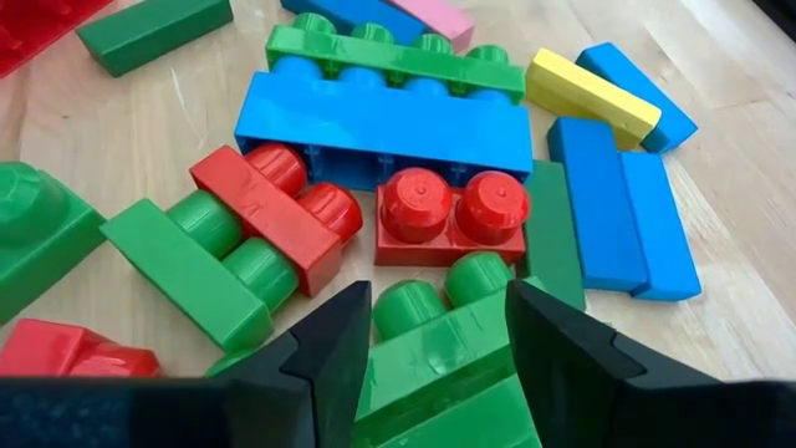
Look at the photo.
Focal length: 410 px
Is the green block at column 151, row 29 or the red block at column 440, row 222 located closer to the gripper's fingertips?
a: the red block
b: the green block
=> a: the red block
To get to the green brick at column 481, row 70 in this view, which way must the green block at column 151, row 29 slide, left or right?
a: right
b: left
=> a: right
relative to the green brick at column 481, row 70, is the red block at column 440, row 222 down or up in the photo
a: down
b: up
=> a: down
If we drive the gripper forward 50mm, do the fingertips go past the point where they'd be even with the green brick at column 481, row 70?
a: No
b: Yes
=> a: No
